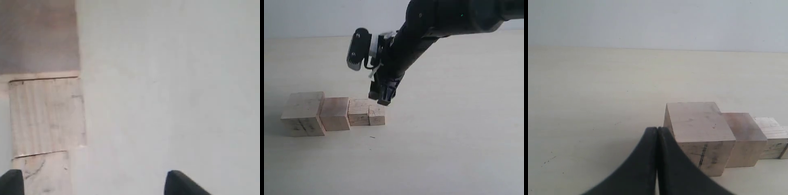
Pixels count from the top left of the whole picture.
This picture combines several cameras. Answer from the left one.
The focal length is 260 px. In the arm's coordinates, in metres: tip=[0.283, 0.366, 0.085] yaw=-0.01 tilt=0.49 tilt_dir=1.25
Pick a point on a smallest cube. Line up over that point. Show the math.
Smallest cube: pixel (48, 181)
Where the gripper would land: (70, 166)
Offset right in the image ≈ -0.019 m
Offset up in the image ≈ -0.006 m
Image right, in the arm's axes = (cos(yaw), sin(yaw)) = (cos(-0.01), sin(-0.01)) = (1.000, -0.010)
Image up, in the arm's axes = (-sin(yaw), cos(yaw)) = (0.010, 1.000)
Move = offset right · image right + offset up · image up = -0.019 · (1.000, -0.010) + (-0.006) · (0.010, 1.000) = (-0.019, -0.006) m
Goal = tip + move = (0.283, 0.366) + (-0.019, -0.006) = (0.264, 0.360) m
Distance to move = √((-0.019)² + (-0.006)²) = 0.01992 m
Already lined up (within 0.02 m)? 0.01992 < 0.02, so yes
